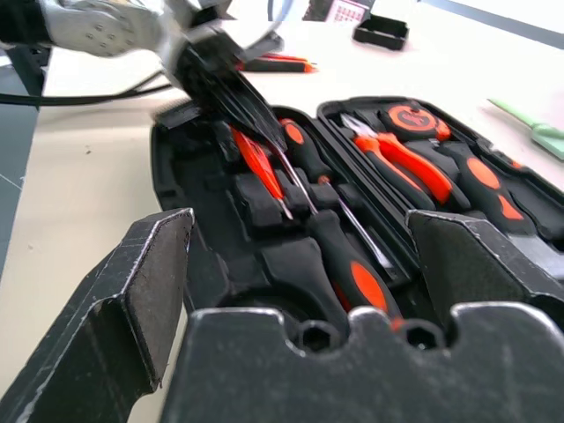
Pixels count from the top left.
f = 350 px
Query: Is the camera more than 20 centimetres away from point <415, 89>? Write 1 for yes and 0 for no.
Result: 1
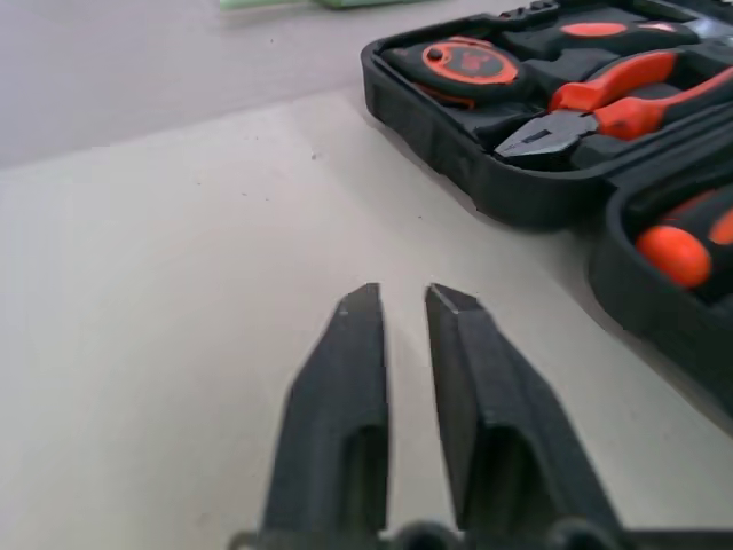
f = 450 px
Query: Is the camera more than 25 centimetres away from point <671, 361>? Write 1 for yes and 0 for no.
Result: 0
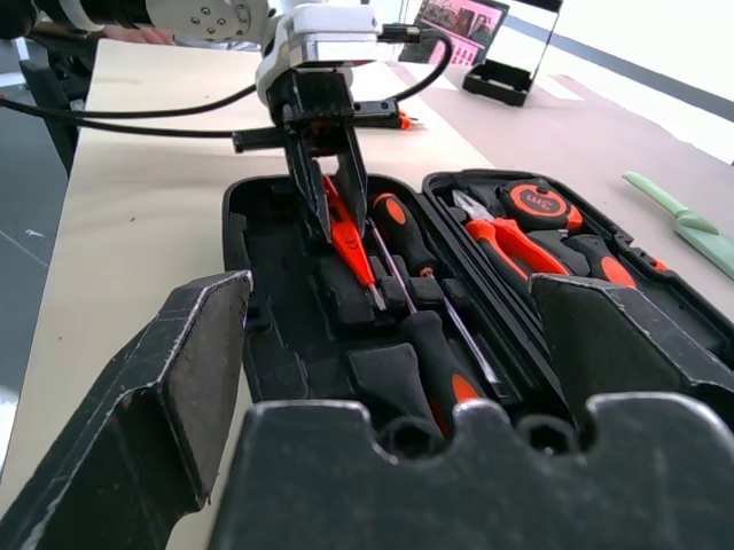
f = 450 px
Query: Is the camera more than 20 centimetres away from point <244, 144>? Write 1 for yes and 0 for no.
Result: 1
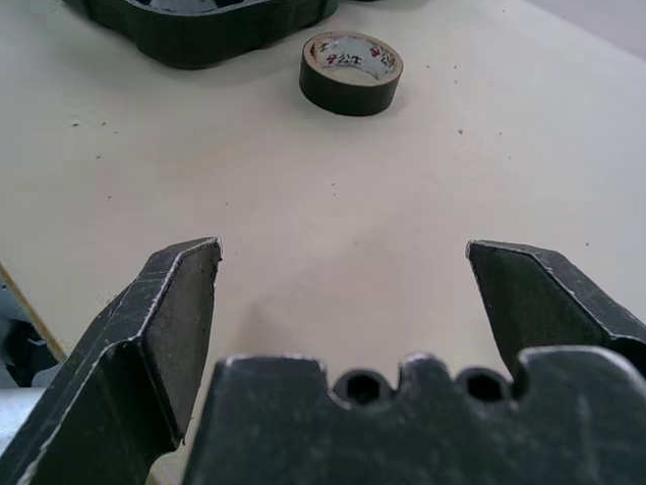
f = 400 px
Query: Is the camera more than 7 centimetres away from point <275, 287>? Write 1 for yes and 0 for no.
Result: 1
